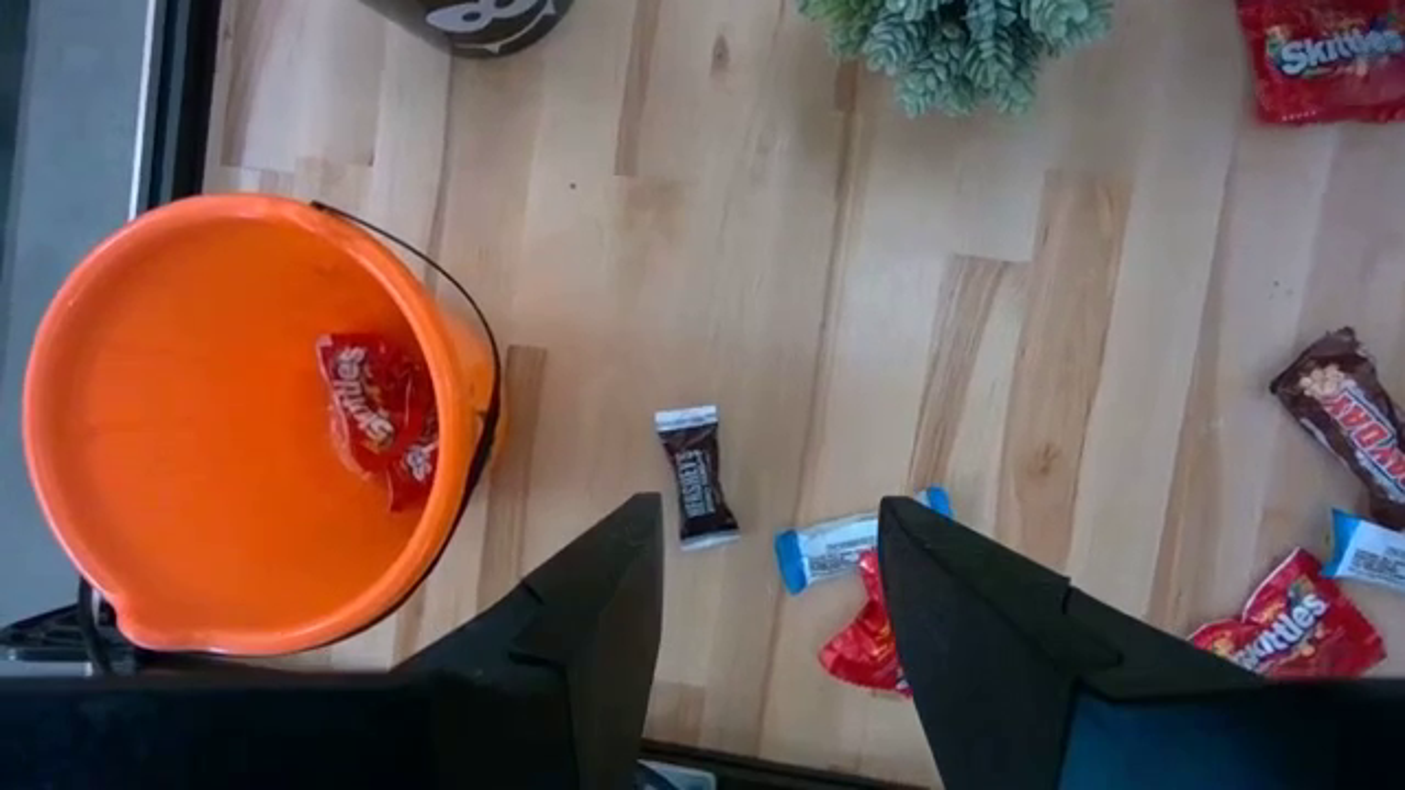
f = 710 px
Is the orange bucket near (x=246, y=551) too wide to fit in a gripper that opens to 30 centimeters? (yes/no) Answer: No
Which horizontal direction in the frame leads the red candy near (x=861, y=650) to the red wrapper near (x=1300, y=635)? Answer: Right
In the wrist camera's frame, what's the left/right, up/down and forward/back translation from the red candy near (x=861, y=650) to the orange bucket near (x=246, y=551)? Give it in centimetres. Answer: Left by 27.3 centimeters; up by 6.0 centimeters; back by 5.5 centimeters
